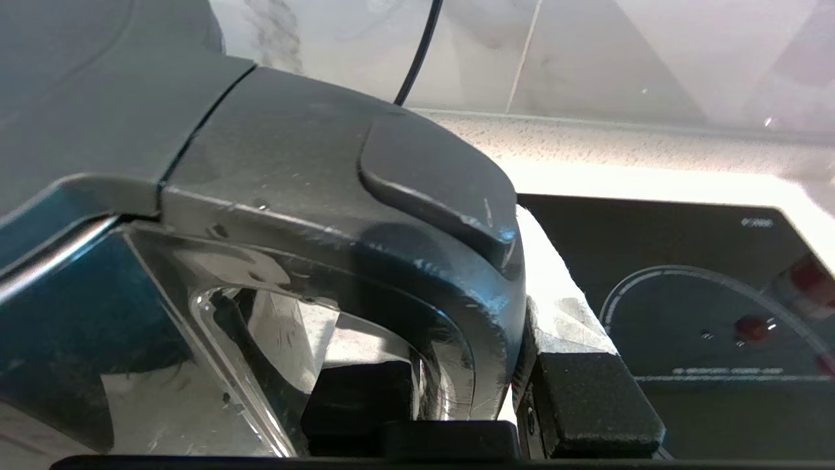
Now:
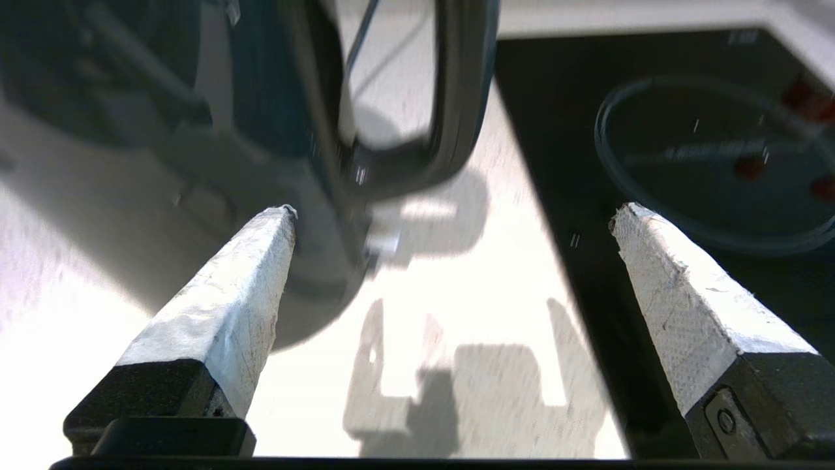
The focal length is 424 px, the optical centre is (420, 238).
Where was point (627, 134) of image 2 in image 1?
[631, 332]
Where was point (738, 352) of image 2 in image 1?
on the gripper
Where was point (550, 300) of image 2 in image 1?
out of view
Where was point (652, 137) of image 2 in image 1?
[657, 339]
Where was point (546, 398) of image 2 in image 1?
out of view
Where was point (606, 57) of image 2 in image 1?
[613, 227]
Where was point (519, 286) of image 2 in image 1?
out of view
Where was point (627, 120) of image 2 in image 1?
[631, 313]
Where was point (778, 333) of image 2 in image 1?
on the gripper
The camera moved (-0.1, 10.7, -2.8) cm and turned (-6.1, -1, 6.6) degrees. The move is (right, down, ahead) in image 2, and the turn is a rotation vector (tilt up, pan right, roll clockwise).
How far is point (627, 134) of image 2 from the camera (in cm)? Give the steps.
Same point in image 1: (631, 332)
Lens distortion: small
With the camera's turn undone = (631, 332) rotated by (6.1, 1, -6.6) degrees = (644, 261)
Disparity in y = 261 − 134 = 127 px
Pixels from centre = 261 − 238 = 23 px
Depth = (focal length × move down − pixels from centre × move ahead) ÷ disparity = (424 × 10.7 − 23 × (-2.8)) ÷ 127 = (4536.8 − (-64.4)) ÷ 127 = 4601.2 ÷ 127 = 36.2 cm
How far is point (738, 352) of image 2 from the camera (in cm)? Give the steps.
Same point in image 1: it moves with the camera, so can't triangulate
Depth by eye ≈ 7.0 cm
